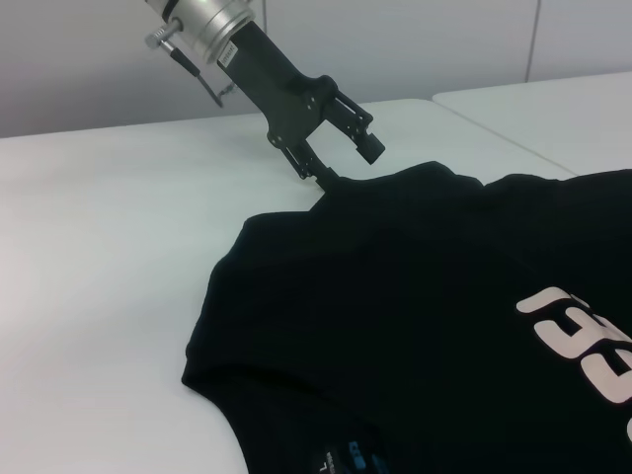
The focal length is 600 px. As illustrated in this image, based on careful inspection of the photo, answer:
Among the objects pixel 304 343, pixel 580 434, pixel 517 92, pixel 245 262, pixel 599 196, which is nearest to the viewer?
pixel 580 434

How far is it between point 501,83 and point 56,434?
813 millimetres

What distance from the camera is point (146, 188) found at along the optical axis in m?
0.58

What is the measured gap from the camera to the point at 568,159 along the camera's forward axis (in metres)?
0.62

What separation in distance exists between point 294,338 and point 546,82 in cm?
70.4

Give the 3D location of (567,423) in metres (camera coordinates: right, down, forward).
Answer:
(0.125, 0.094, 0.308)

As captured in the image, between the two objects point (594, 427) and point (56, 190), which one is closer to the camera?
point (594, 427)

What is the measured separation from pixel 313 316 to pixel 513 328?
0.417 ft

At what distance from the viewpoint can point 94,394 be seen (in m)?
0.33

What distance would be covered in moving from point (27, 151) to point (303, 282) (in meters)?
0.41

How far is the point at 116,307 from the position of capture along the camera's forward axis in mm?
406

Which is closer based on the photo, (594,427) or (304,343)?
(594,427)

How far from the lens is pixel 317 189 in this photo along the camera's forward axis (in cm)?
57.3

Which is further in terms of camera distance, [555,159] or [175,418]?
[555,159]

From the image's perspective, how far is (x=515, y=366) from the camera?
34.8cm

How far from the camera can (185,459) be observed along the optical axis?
0.29m

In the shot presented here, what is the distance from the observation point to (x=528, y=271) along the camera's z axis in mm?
432

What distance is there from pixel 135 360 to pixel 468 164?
39.6 centimetres

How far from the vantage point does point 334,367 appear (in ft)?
1.13

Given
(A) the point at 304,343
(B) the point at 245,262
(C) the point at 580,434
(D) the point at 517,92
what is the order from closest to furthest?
(C) the point at 580,434, (A) the point at 304,343, (B) the point at 245,262, (D) the point at 517,92

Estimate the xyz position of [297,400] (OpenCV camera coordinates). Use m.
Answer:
(-0.013, 0.087, 0.321)

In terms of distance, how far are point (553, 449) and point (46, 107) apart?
0.71m

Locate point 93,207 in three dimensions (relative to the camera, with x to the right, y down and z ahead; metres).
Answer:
(-0.205, -0.027, 0.539)
